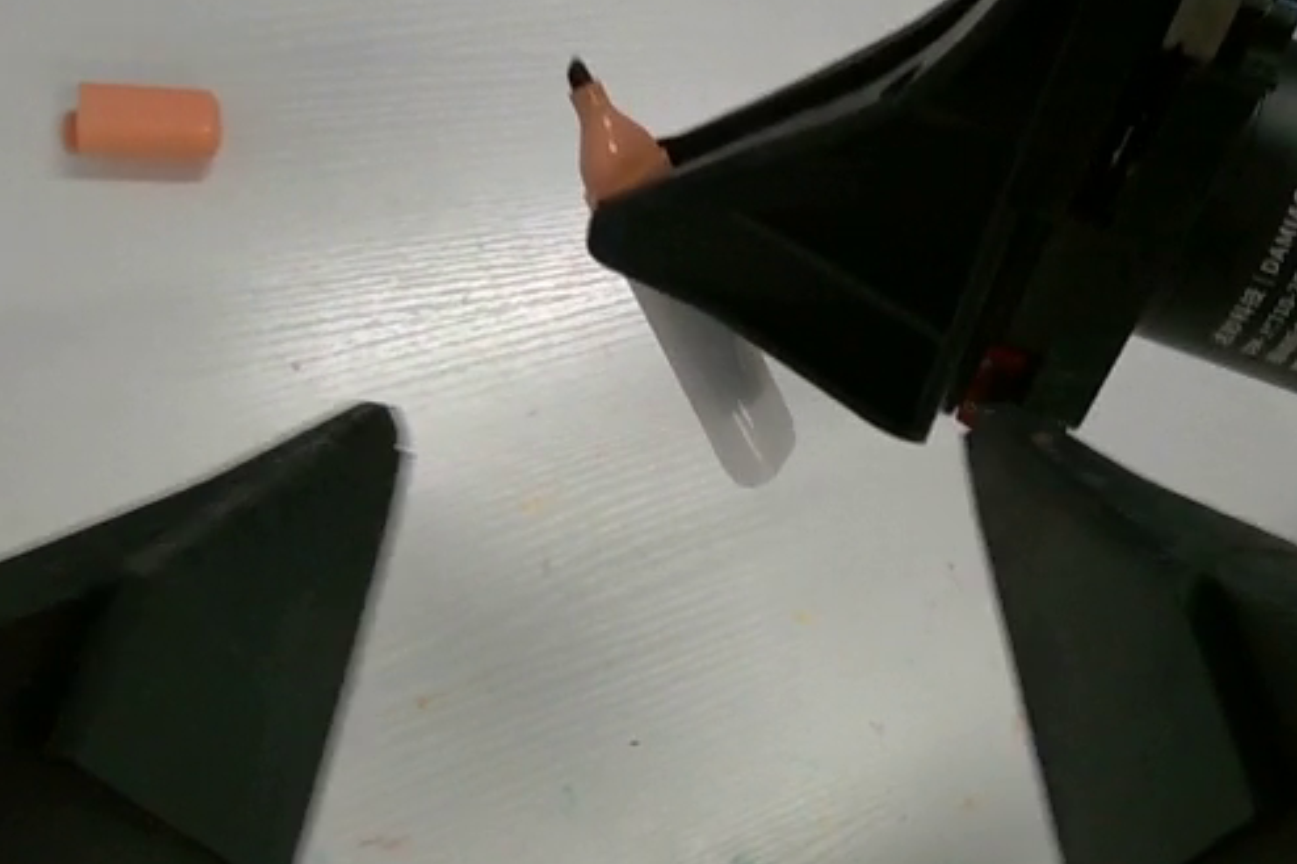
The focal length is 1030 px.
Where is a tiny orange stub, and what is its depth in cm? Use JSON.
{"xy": [119, 122], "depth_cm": 31.5}
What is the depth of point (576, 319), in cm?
37.9
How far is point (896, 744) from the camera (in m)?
0.38
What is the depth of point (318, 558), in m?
0.12
